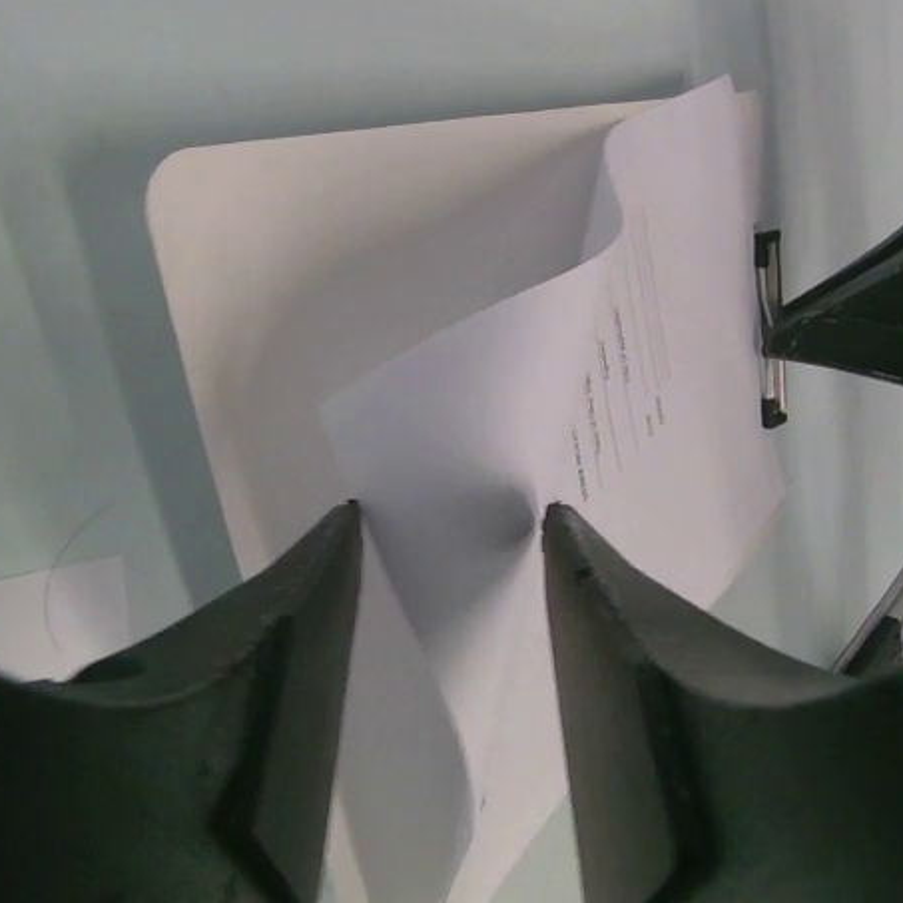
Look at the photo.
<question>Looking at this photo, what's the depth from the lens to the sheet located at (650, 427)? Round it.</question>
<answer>approximately 31 cm</answer>
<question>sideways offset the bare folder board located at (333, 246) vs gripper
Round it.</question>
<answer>3 cm to the left</answer>
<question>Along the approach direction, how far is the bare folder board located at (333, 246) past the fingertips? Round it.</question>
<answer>approximately 10 cm</answer>
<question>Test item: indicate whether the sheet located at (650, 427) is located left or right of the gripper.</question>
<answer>right</answer>
